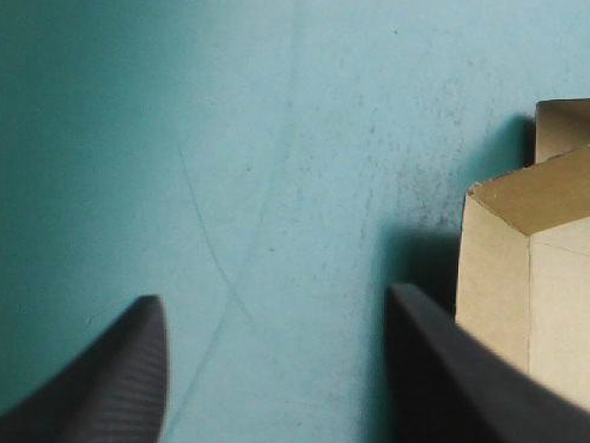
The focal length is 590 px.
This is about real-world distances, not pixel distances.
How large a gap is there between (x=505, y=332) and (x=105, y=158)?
0.283 meters

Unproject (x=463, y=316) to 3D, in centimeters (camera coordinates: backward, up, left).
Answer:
(-36.2, -5.6, -9.9)

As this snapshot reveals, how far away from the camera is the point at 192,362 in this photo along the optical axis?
32.6 centimetres

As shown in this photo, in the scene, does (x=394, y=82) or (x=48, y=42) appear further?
(x=394, y=82)

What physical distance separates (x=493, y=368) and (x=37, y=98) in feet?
0.999

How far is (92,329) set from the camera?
30.9 cm

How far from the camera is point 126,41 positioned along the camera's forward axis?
1.151 ft

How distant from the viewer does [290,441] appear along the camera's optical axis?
33.8 centimetres

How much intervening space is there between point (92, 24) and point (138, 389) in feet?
0.995

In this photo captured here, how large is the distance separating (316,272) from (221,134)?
0.339ft

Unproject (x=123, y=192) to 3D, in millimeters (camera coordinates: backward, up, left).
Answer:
(-331, 17, 97)

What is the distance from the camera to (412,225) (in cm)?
40.3

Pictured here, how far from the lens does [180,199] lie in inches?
13.49

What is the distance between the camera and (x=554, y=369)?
0.421 m

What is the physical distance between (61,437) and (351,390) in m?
0.302

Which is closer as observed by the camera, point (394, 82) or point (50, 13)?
point (50, 13)

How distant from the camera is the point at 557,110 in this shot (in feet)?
1.529

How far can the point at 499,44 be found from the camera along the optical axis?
47.5cm

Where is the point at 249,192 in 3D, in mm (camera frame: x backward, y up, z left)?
(-361, 18, 28)

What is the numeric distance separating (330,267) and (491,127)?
17.9 centimetres
